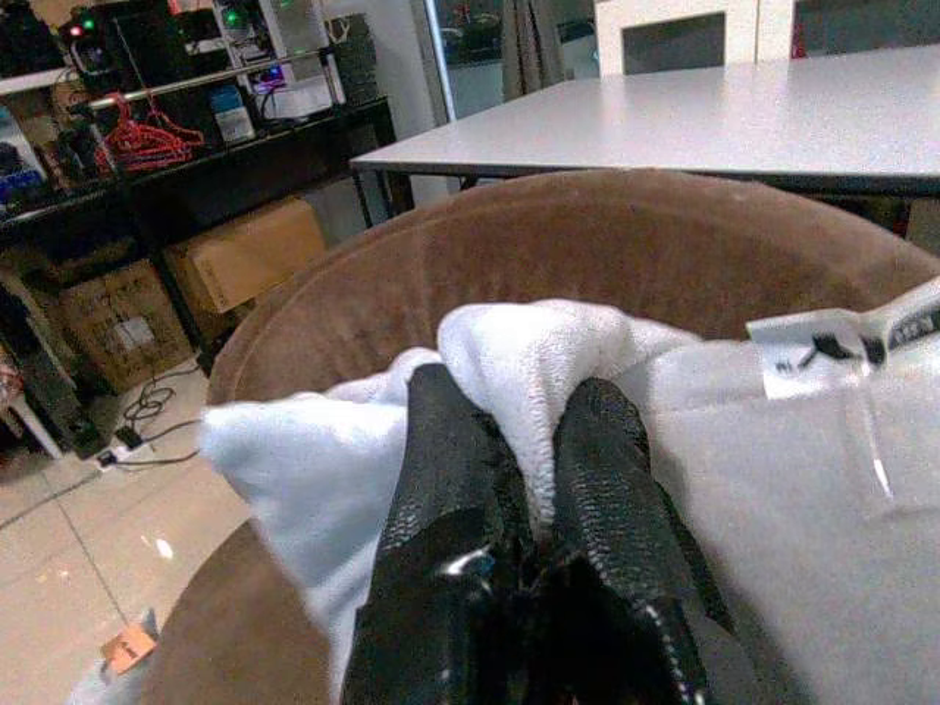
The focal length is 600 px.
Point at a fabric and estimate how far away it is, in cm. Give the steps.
Location: (533, 66)
Edge pixels: (503, 49), (560, 49)
Apparent size = 560 - 503 = 57 px
True size ≈ 16.3 cm
Distance from the camera = focal length × true size / apparent size = 600 × 16.3 / 57 = 171.6 cm
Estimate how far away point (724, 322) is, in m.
0.50
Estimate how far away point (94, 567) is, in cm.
125.2
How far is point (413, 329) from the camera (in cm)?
71.9
